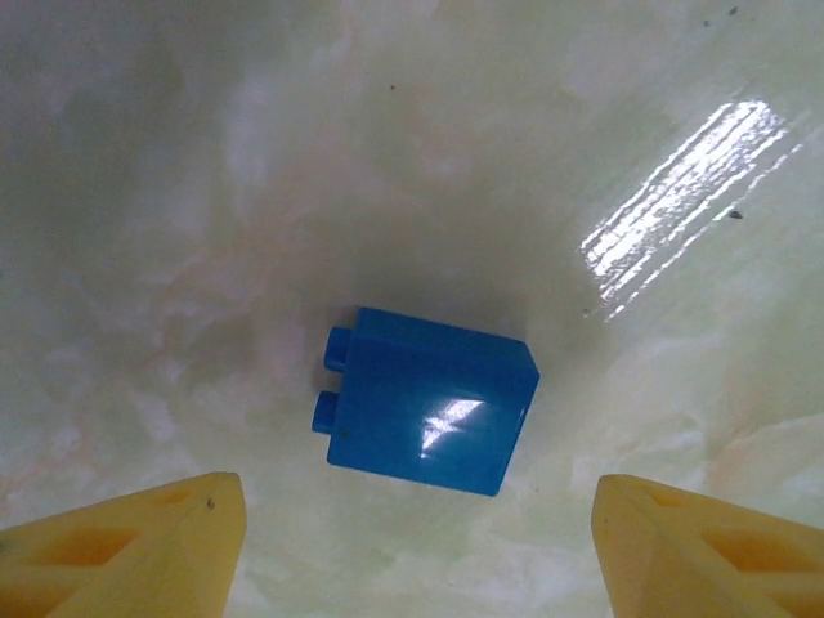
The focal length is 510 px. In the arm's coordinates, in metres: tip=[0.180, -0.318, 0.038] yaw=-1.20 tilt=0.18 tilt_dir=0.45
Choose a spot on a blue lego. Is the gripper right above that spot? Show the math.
Blue lego: at (430, 406)
Going straight down, the gripper lands at: (419, 434)
Gap right in the picture ≈ 0.003 m
Gap up in the picture ≈ 0.007 m
Picture right, in the arm's axes = (cos(yaw), sin(yaw)) = (cos(-1.20), sin(-1.20)) = (0.362, -0.932)
Picture up, in the arm's axes = (-sin(yaw), cos(yaw)) = (0.932, 0.362)
Move = gap right × picture right + gap up × picture up = 0.003 × (0.362, -0.932) + 0.007 × (0.932, 0.362) = (0.008, 0.000) m
Target = tip + move = (0.180, -0.318) + (0.008, 0.000) = (0.188, -0.318) m
Length of the move = √(0.008² + 0.000²) = 0.008 m
Lined up (within 0.02 m)? 0.008 < 0.02, so yes
